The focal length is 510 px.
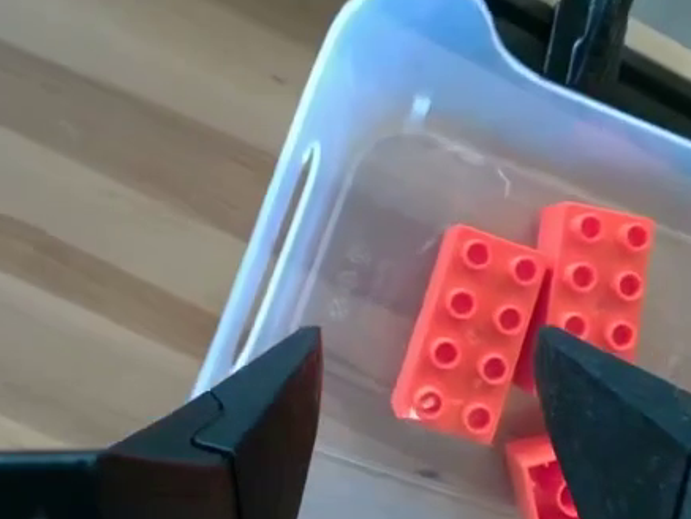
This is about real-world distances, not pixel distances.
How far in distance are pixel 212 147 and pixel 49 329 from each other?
84mm

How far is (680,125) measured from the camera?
175 mm

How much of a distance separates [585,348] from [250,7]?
0.17 meters

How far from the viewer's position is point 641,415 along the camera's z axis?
6.5 centimetres

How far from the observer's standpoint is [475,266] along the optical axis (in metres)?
0.16

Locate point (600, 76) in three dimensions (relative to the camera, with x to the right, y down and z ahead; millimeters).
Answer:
(84, -60, 162)

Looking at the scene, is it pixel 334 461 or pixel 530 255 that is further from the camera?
pixel 334 461

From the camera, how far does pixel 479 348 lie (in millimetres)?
160

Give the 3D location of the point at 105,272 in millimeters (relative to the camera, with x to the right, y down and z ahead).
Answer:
(-84, 5, 185)

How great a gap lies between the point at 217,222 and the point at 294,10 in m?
0.08

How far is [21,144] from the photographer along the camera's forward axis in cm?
18.5

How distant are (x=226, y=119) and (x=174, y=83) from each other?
22 millimetres

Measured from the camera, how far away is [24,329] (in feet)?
0.60

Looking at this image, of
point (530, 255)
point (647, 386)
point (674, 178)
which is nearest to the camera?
point (647, 386)

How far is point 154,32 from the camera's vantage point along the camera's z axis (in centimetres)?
18.7

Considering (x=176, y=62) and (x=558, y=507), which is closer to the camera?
(x=558, y=507)

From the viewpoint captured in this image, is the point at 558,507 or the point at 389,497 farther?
the point at 389,497

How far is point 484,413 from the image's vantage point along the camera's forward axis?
0.16 m

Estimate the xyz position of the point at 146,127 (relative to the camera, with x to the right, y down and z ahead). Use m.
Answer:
(-0.070, -0.047, 0.187)

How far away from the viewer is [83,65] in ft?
0.61

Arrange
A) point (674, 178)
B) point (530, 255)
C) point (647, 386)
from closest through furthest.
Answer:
point (647, 386) → point (530, 255) → point (674, 178)

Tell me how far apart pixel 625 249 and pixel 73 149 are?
19.2 cm

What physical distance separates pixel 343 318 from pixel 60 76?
0.429 feet
